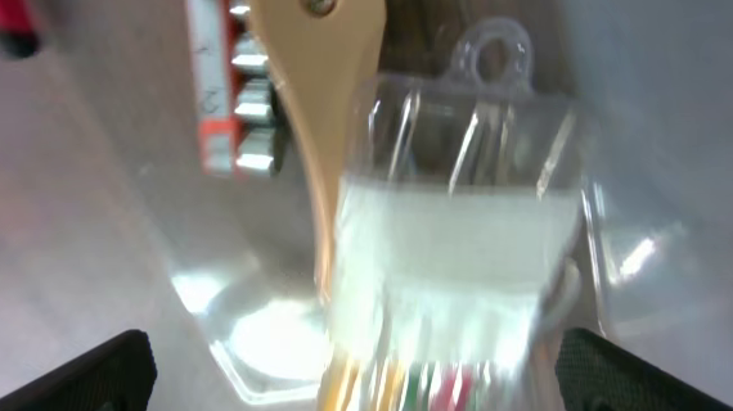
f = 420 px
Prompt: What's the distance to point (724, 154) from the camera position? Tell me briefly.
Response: The z-distance from the camera to point (724, 154) is 14.0cm.

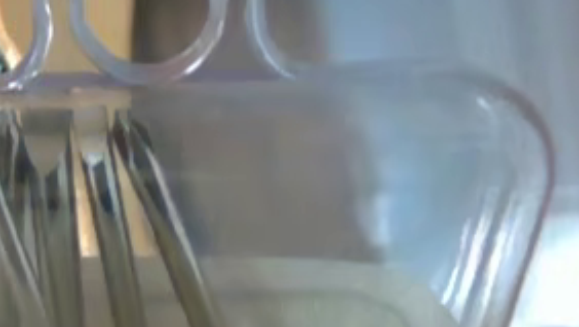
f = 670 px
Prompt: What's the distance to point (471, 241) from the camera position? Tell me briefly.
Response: The z-distance from the camera to point (471, 241) is 21.1cm.

